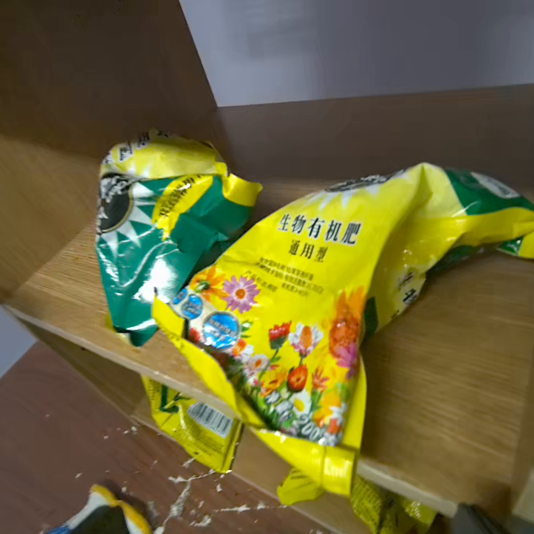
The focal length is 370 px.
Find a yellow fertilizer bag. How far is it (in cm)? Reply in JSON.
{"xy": [268, 322], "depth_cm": 13.1}
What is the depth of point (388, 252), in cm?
12.1
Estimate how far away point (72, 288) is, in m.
0.221
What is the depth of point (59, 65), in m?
0.220
